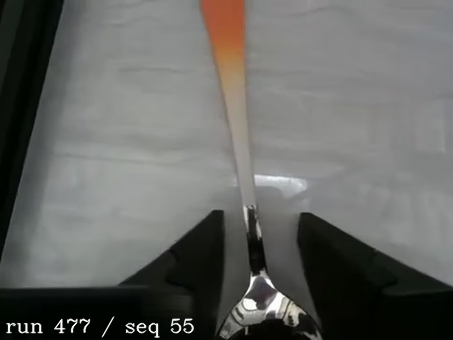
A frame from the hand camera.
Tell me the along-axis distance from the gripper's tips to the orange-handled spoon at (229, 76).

3 cm

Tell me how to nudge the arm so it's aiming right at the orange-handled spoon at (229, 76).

1 cm left; 5 cm up

